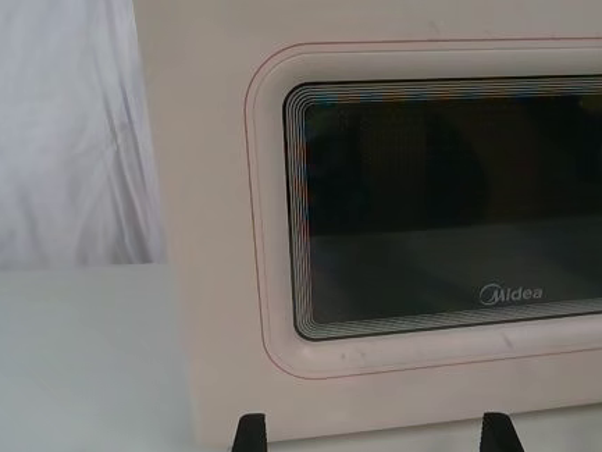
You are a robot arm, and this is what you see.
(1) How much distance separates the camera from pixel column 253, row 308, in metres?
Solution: 0.259 metres
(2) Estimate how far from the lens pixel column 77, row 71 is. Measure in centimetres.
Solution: 56.7 centimetres
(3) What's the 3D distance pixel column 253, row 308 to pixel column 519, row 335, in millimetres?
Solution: 140 millimetres
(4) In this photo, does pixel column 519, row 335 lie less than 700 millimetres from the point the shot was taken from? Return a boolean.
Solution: true
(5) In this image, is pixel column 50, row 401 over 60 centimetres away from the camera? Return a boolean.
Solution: false
